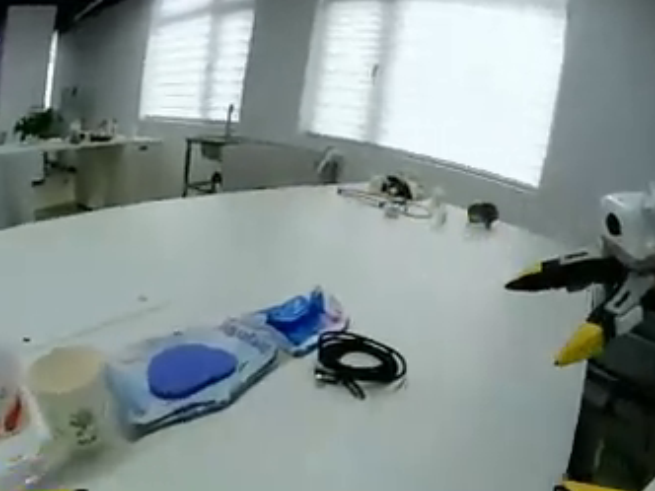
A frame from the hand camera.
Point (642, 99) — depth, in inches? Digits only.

66

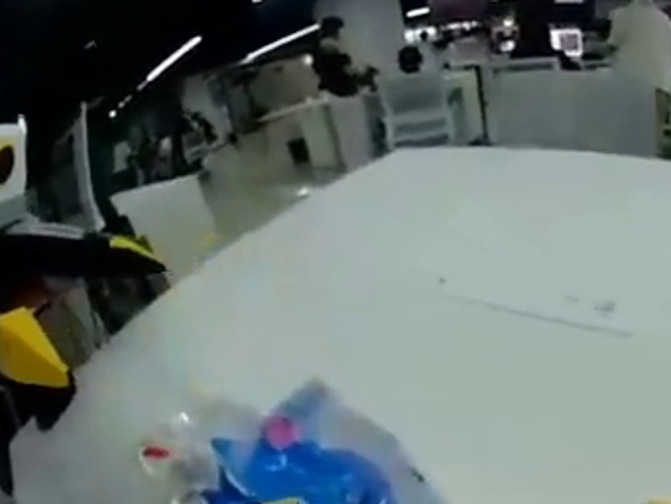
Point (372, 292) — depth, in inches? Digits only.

20

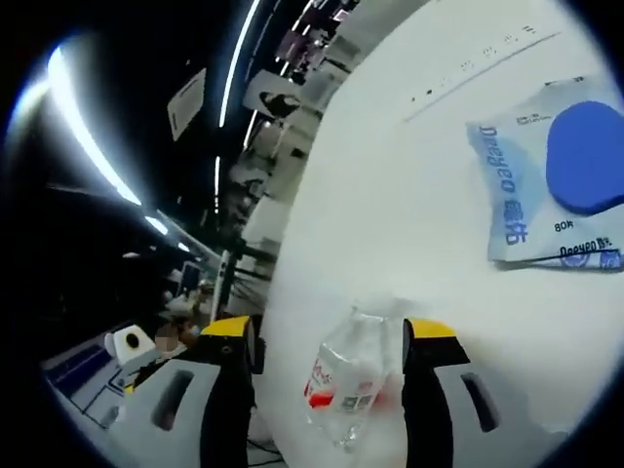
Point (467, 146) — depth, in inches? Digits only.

6

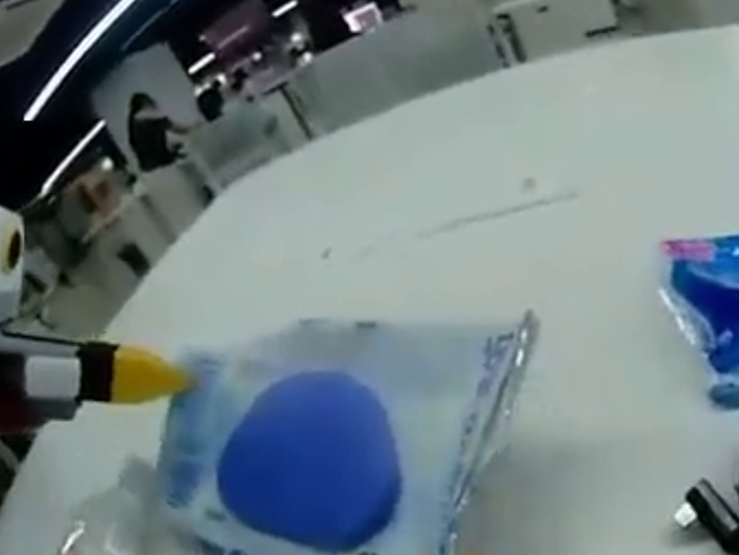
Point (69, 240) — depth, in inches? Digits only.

185

